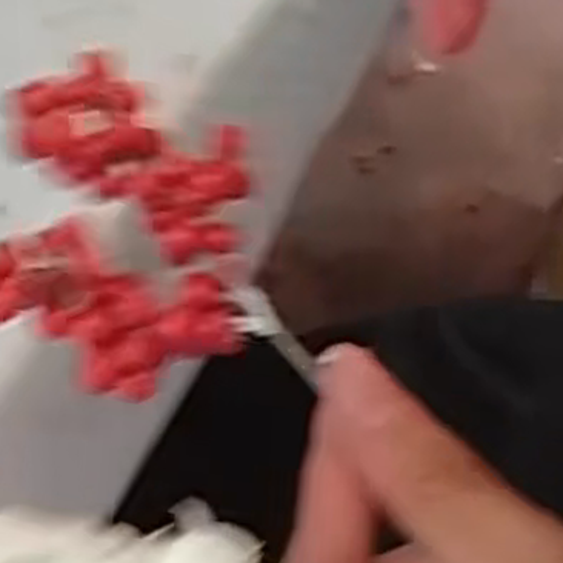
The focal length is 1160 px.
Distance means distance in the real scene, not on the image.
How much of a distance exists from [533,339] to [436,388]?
45 millimetres

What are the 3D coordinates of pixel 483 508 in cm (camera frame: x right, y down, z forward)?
(3.5, 3.9, 19.5)

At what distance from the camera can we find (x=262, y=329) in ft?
0.731

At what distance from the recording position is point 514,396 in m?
0.475

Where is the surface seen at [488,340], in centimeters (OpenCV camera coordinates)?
(8.6, 2.5, 47.9)

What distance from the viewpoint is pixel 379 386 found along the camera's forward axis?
21.3 centimetres

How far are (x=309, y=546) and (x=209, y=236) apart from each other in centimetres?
6.1

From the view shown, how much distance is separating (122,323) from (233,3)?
0.168m

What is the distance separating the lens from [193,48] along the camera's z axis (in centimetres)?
34.3

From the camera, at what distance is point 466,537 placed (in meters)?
0.193

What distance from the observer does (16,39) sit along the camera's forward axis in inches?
13.49

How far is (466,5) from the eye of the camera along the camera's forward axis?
5.79 inches

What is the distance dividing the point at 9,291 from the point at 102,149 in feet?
0.102

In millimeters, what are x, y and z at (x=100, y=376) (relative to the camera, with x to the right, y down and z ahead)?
(-33, 17, 210)

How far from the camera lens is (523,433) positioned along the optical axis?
0.472 meters

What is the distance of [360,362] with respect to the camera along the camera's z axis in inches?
8.50
